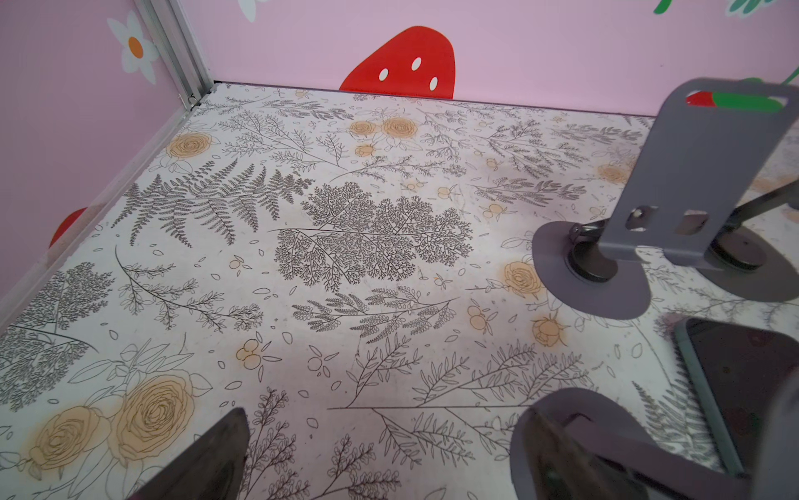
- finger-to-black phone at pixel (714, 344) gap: 21.8 cm.
